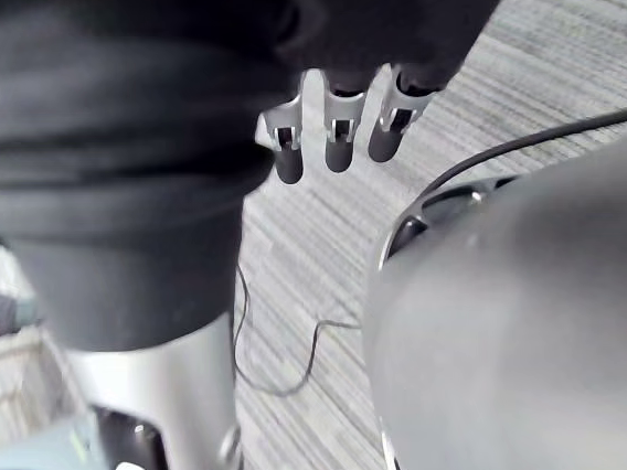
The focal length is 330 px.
How far from pixel <163, 278> is pixel <257, 416>? I need it in cm. Use a full sentence.
Answer: The distance separating pixel <257, 416> and pixel <163, 278> is roughly 83.0 cm.
How far from pixel <571, 220> is pixel <112, 298>? I need it in cm. Use a full sentence.
Answer: The distance separating pixel <112, 298> and pixel <571, 220> is roughly 18.5 cm.
How far from pixel <329, 196> is pixel <316, 271>? I need it in cm. Use a full sentence.
Answer: The distance separating pixel <316, 271> and pixel <329, 196> is roughly 16.1 cm.
For this image, determine the depth of pixel <403, 181>. I need it in cm. Use a full sentence.
Answer: Judging by eye, pixel <403, 181> is 63.2 cm from the camera.
So how far away from us is pixel <163, 278> in this picture? I need it in cm. Use a full sentence.
Answer: Pixel <163, 278> appears at a camera distance of 6.0 cm.
Which one's further back, pixel <571, 220> or pixel <316, 271>? Use a full sentence.
Answer: Of pixel <571, 220> and pixel <316, 271>, the camera is farther from pixel <316, 271>.
Identify whichever of pixel <112, 298> and pixel <257, 416> lies farther from the camera. Use a full sentence.
Answer: Given pixel <112, 298> and pixel <257, 416>, the farther one from the lens is pixel <257, 416>.
Estimate the camera's range to pixel <329, 196>. I need it in cm. Use a full sentence.
Answer: Pixel <329, 196> sits 70.0 cm from the camera.
